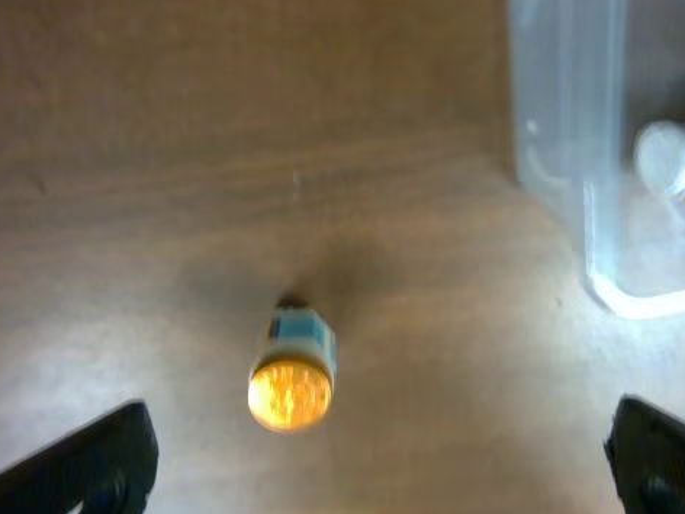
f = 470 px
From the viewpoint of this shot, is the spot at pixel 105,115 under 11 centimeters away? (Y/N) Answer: N
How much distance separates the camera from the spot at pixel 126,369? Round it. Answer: 28 centimeters
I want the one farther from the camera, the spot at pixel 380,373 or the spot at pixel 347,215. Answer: the spot at pixel 380,373
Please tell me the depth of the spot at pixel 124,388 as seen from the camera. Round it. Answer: 29 centimeters
